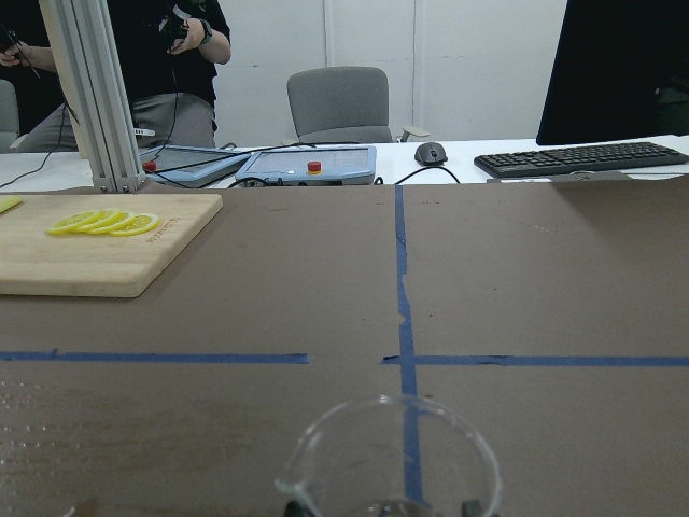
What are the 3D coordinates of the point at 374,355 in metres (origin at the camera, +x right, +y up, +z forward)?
(0.020, -0.072, 0.359)

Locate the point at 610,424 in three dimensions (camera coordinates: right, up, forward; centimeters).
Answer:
(15.5, -9.9, 29.1)

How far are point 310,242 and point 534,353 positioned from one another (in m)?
0.270

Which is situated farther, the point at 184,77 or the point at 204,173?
the point at 184,77

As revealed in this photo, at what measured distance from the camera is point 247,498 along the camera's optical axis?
0.842ft

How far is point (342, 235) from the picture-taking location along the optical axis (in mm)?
559

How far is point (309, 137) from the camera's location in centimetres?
209.7

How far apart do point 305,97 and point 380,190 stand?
4.950ft

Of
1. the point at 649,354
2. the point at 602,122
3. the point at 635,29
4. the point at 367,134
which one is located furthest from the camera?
the point at 367,134

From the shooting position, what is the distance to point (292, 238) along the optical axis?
0.555 m

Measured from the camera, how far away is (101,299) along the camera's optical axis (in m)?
0.449

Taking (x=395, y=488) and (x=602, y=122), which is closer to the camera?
(x=395, y=488)

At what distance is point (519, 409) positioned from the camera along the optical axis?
0.306 meters

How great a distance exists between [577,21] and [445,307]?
474mm

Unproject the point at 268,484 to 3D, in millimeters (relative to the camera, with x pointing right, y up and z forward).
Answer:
(-41, -121, 264)

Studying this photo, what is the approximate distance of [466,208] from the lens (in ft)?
2.032

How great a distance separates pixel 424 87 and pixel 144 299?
2.274 meters

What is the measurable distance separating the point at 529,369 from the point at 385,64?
2325 millimetres

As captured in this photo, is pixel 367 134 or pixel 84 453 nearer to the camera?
pixel 84 453

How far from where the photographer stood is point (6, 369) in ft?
1.185

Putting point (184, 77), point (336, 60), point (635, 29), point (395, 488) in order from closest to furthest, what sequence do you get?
point (395, 488) < point (635, 29) < point (184, 77) < point (336, 60)

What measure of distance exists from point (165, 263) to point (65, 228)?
0.139 meters

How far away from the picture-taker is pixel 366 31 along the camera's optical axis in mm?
2370
